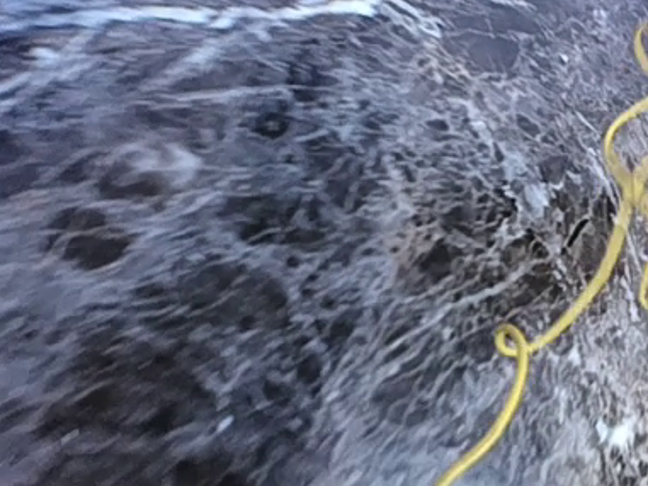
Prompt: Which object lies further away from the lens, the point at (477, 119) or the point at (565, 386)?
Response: point at (477, 119)

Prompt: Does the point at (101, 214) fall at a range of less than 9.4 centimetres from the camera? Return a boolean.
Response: False

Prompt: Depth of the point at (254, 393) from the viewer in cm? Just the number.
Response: 12.3

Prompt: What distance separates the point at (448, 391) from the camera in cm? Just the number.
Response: 14.0

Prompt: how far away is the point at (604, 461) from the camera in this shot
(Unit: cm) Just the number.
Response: 15.0

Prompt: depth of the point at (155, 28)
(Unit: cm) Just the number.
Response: 14.6

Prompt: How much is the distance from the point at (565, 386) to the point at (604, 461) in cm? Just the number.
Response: 2.7

